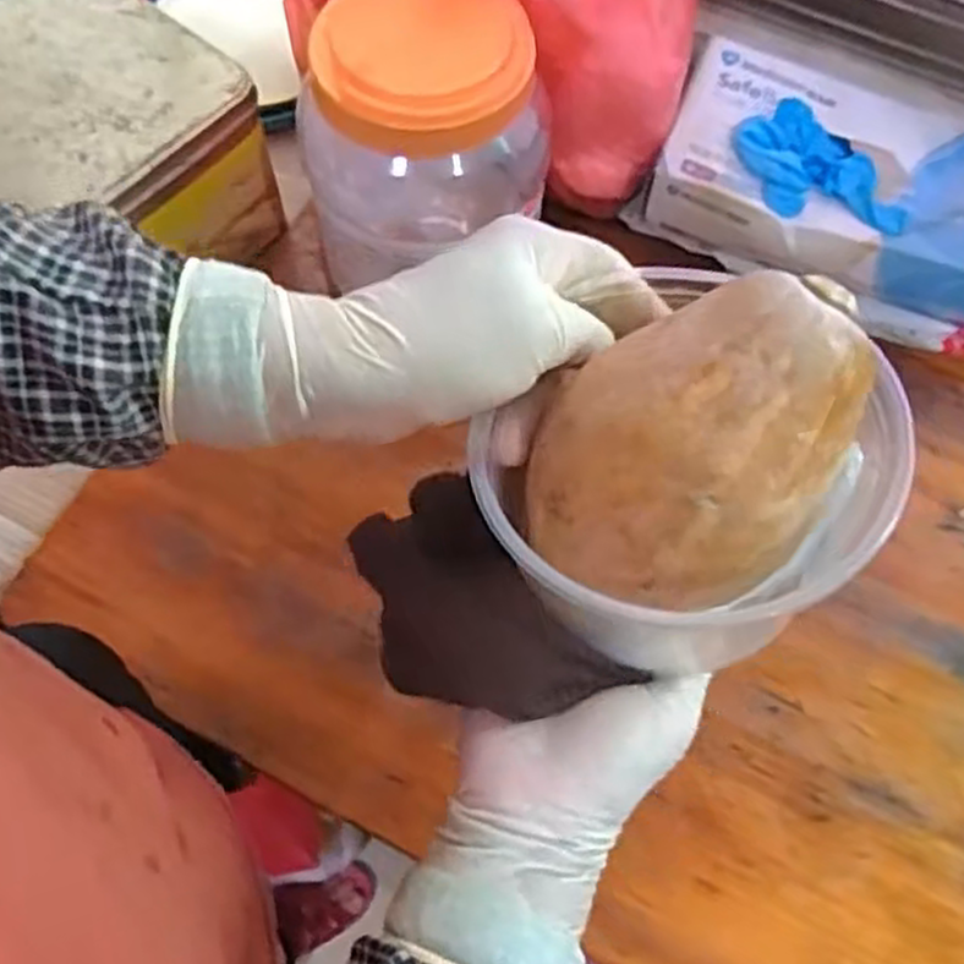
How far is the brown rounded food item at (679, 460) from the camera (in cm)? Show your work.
Edge pixels: (777, 270), (613, 598)
Real span: about 11.6 cm
Span in pixels = sqrt((777 - 613)^2 + (598 - 270)^2) = 367 px
Focal length: about 950 px
Distance from the camera = focal length * real span / span in pixels = 950 * 11.6 / 367 = 30.0 cm
